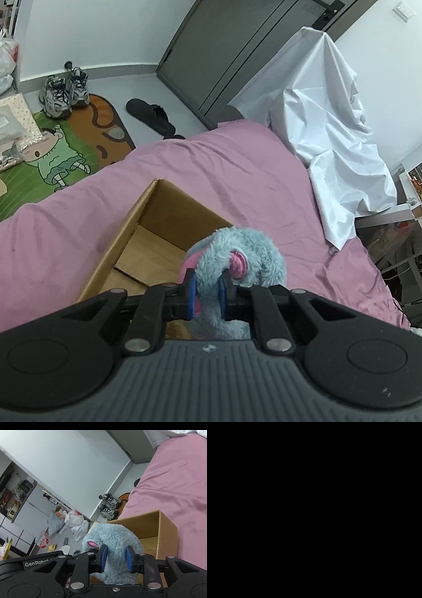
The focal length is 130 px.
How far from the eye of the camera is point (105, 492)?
139.7 cm

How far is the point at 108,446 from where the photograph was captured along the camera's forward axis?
131.9cm

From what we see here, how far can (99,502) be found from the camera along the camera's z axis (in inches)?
54.00

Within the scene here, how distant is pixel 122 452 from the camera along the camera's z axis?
141.8cm

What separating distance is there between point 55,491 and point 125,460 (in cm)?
87.9

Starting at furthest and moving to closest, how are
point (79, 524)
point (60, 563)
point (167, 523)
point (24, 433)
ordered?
point (79, 524) > point (24, 433) > point (167, 523) > point (60, 563)

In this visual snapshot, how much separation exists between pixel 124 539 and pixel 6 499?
275.5 centimetres

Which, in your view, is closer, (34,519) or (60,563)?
(60,563)

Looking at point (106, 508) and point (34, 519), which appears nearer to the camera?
point (106, 508)

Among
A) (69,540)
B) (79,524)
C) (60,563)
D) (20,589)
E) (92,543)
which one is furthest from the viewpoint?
(69,540)

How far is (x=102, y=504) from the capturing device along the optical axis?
3.974 ft

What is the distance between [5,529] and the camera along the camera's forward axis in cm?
216.0

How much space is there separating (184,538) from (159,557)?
0.11m

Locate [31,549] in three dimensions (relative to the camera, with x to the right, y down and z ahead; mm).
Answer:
(-1564, 736, 2459)

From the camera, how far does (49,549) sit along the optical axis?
1.73 metres

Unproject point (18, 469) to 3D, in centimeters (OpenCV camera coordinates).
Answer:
(-174.4, -90.3, 214.5)

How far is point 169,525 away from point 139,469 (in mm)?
1309

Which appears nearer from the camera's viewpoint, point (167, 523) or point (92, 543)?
point (92, 543)

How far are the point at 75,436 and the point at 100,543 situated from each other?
1289 millimetres

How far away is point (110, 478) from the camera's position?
1.41 m

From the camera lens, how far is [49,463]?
106.1cm

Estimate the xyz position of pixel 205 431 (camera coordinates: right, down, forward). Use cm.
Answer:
(35.7, -30.6, 29.2)

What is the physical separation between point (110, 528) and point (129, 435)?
52.28 inches
